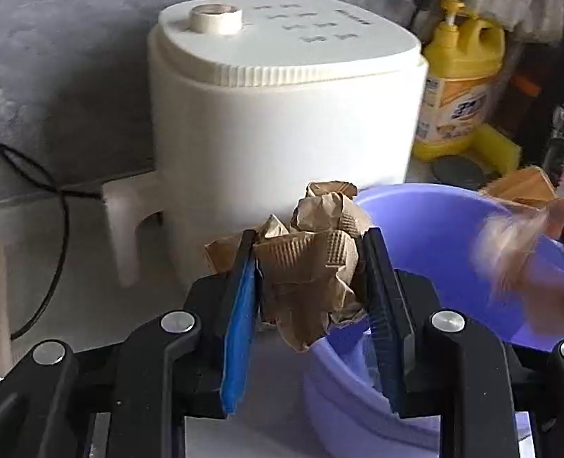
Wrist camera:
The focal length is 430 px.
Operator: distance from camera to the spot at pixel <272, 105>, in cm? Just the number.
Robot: 23.9
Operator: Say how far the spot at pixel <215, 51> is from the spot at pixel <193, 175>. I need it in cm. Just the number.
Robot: 8.5
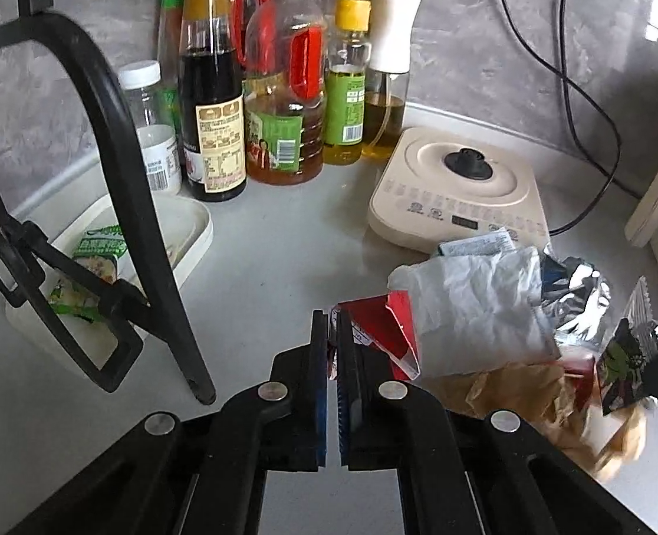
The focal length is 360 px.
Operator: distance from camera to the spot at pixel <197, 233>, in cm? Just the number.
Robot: 27.8
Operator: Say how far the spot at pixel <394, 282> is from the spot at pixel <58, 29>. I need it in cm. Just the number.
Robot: 21.0
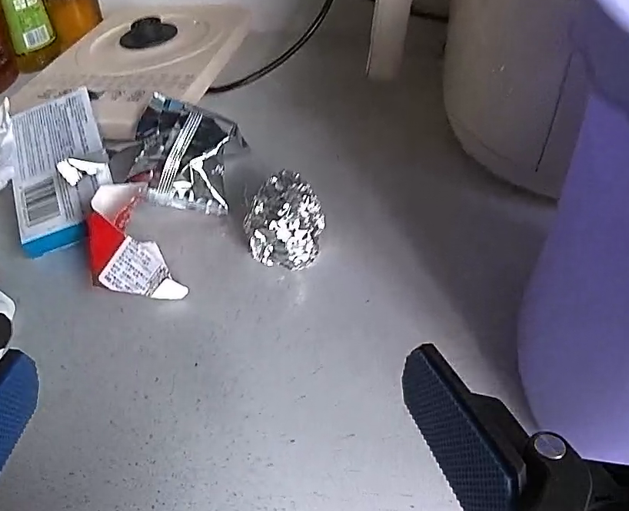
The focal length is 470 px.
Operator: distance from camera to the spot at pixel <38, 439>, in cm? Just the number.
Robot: 18.0
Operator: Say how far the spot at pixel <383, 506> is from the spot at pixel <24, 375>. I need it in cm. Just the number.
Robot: 14.7
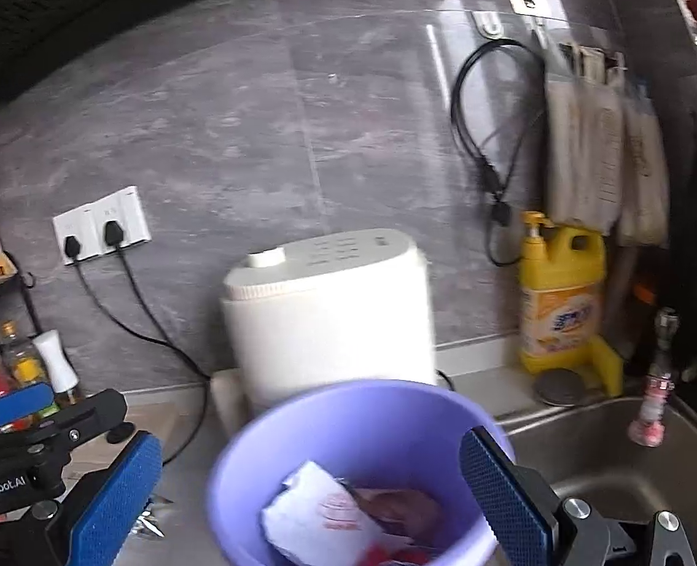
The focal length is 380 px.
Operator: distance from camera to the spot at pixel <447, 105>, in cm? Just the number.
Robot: 47.7
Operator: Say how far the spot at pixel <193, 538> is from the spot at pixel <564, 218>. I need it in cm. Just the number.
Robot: 61.9
